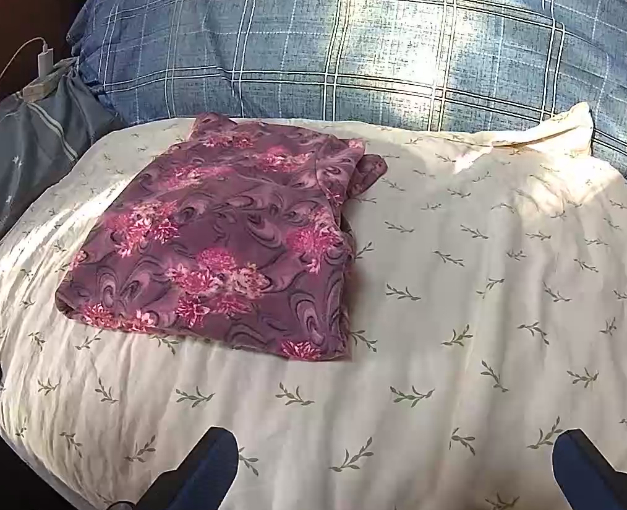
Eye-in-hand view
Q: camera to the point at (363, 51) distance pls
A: Roughly 0.506 metres
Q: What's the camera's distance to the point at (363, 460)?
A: Roughly 0.177 metres
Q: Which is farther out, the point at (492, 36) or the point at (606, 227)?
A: The point at (492, 36)
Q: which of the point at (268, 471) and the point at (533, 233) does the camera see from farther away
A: The point at (533, 233)
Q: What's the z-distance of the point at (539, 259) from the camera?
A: Roughly 0.271 metres
